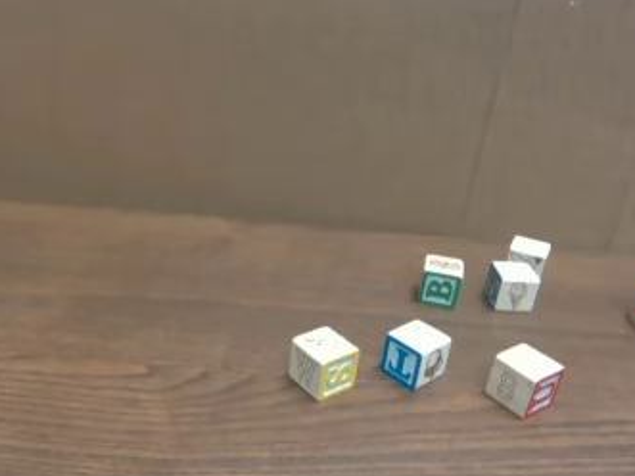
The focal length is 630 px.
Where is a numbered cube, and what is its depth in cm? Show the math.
Location: (325, 363)
Opposite edges: (294, 339), (352, 386)
Size in the image = √((352 - 294)² + (386 - 339)²) = 75 px
Actual size ≈ 4.8 cm
Depth = focal length · actual size / size in the image = 630 · 4.8 / 75 = 40.3 cm
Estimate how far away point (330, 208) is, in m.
0.62
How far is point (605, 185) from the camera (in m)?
0.58
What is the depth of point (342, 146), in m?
0.59
